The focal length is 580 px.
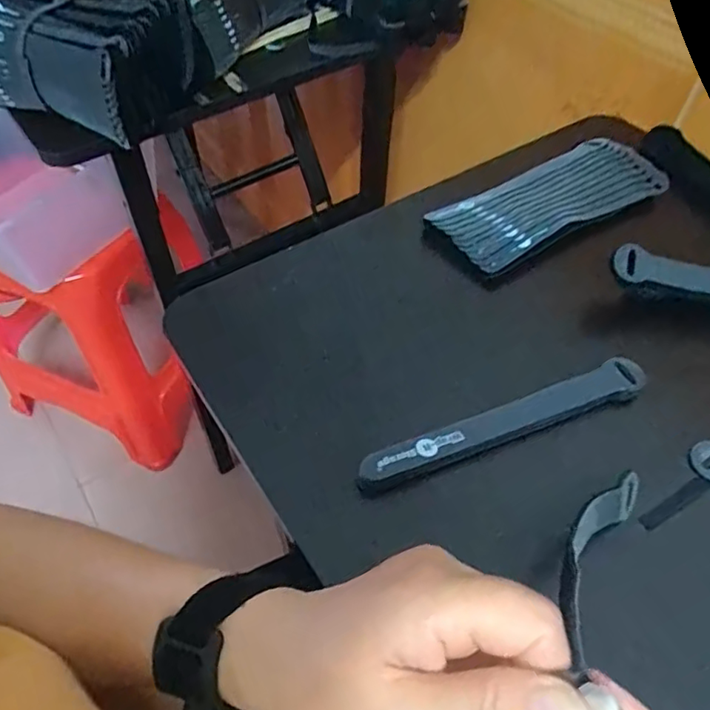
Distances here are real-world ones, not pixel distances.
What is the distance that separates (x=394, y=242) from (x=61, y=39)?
0.340 metres

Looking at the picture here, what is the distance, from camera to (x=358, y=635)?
8.16 inches

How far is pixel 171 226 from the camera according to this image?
0.893m

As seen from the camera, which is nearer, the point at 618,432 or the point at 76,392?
the point at 618,432

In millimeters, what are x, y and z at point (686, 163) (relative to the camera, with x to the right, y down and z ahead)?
(306, -177, 555)

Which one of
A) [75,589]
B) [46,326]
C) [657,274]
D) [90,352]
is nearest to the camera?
[75,589]

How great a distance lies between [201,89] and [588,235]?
403 mm

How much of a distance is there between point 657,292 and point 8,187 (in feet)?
3.301

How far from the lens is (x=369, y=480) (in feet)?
1.134

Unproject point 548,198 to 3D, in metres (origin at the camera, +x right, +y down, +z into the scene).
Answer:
(0.160, -0.129, 0.491)

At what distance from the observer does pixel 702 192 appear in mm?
553

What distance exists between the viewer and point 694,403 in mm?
462

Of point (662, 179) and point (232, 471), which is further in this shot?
point (232, 471)

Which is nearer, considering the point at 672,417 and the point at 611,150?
the point at 672,417

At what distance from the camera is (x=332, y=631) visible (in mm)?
218

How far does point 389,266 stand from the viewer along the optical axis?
491 millimetres

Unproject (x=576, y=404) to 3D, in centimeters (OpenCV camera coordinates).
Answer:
(14.1, 3.2, 37.8)

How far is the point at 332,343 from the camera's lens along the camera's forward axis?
0.499 metres

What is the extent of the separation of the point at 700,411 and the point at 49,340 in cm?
122.6

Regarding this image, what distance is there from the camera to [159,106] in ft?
1.808

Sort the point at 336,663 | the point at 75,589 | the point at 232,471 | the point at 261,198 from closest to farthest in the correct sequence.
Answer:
the point at 336,663
the point at 75,589
the point at 232,471
the point at 261,198

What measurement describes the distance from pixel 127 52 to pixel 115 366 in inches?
23.52

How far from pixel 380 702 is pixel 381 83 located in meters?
0.676
